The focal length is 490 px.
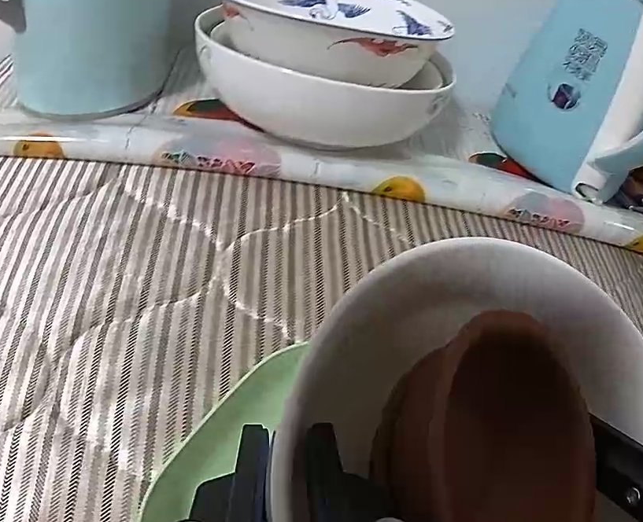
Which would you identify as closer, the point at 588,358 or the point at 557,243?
the point at 588,358

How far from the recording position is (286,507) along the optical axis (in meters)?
0.08

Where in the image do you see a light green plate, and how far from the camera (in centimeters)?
(198, 448), 15.9 centimeters

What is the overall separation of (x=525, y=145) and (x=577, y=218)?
0.08 meters

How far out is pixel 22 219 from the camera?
0.25 meters

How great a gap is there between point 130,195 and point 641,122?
0.38 m

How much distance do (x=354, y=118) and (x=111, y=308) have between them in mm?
179

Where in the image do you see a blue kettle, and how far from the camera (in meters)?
(600, 84), 0.327 meters

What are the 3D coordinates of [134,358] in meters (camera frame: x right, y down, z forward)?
(-0.089, 0.046, 0.216)

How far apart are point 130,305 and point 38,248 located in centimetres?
7.0

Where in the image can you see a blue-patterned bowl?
(333,21)

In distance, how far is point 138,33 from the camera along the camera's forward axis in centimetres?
30.3

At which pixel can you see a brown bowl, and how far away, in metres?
(498, 438), 0.120 metres

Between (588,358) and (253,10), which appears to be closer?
(588,358)

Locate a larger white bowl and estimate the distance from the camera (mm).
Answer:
(317, 100), 275 mm

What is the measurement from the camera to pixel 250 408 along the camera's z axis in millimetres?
176

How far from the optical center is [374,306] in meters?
0.10

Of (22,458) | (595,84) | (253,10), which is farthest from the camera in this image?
(595,84)

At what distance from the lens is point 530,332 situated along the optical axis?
116 millimetres

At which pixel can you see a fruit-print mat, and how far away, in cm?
(136,147), 28.9 cm

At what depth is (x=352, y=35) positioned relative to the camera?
0.861ft

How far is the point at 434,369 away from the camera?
0.314 ft

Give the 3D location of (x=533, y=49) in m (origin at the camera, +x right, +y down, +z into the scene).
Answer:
(0.191, -0.193, 0.376)
